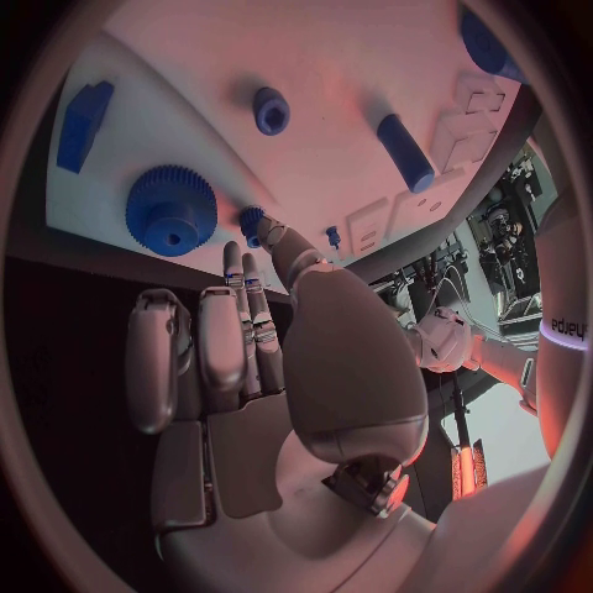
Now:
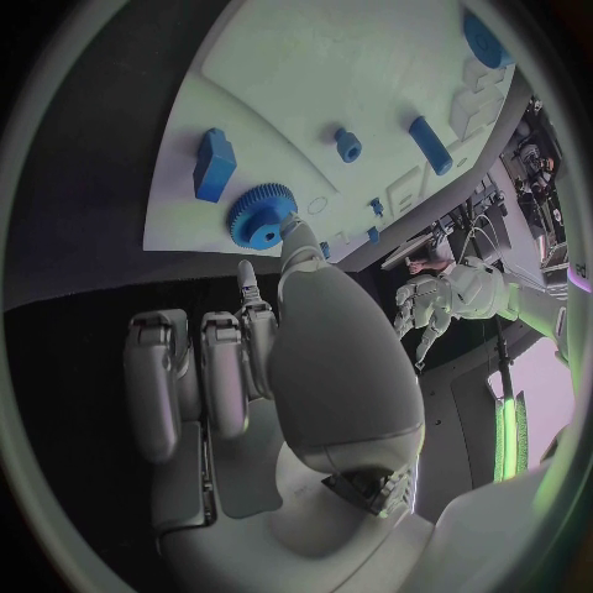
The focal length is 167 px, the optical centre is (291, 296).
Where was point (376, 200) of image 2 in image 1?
[332, 229]
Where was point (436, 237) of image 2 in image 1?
[397, 286]
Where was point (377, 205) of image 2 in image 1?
[333, 235]
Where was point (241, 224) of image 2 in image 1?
[135, 214]
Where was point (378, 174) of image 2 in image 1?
[335, 192]
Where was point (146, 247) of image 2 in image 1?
[48, 221]
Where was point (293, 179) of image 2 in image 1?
[208, 167]
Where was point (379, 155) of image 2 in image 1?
[335, 158]
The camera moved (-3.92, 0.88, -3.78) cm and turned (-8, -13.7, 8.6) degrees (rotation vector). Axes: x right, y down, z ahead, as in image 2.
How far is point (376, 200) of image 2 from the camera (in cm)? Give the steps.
Match in image 1: (332, 229)
Lens distortion: too large to triangulate
Estimated depth: about 19.5 cm
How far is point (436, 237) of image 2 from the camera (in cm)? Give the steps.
Match in image 1: (397, 286)
Lens distortion: too large to triangulate
Estimated depth: about 113.2 cm
